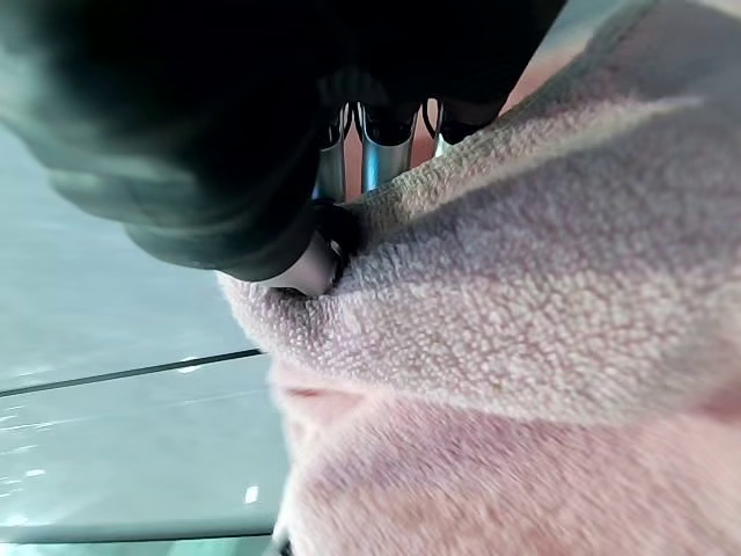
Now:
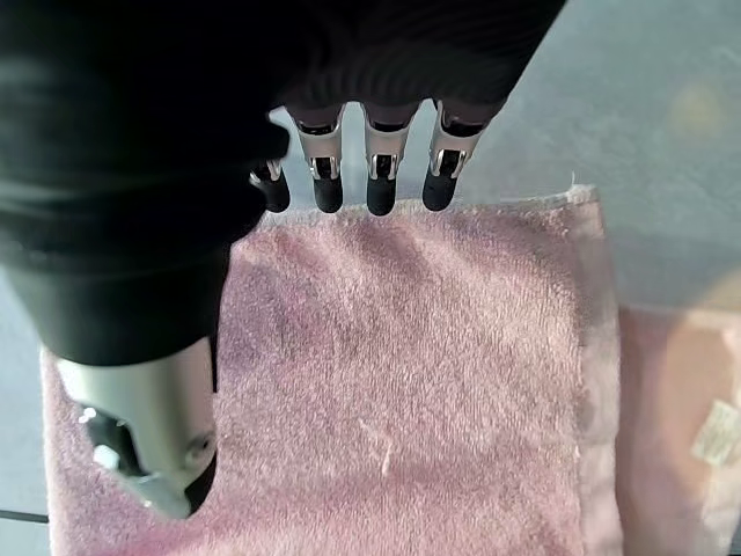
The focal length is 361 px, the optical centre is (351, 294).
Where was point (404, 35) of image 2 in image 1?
on the gripper
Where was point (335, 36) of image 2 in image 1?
on the gripper
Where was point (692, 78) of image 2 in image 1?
out of view
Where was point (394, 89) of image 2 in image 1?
on the gripper
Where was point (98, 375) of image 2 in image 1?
moved
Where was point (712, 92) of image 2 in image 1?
out of view
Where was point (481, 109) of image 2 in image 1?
on the gripper
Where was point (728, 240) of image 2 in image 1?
out of view
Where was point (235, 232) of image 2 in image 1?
on the gripper
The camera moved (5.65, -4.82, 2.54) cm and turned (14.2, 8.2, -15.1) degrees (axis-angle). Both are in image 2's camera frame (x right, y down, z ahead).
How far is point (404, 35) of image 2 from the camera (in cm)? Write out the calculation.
Match in image 1: it moves with the camera, so can't triangulate
Depth ≈ 6.1 cm
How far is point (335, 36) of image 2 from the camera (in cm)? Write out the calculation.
Match in image 1: it moves with the camera, so can't triangulate
Depth ≈ 5.9 cm
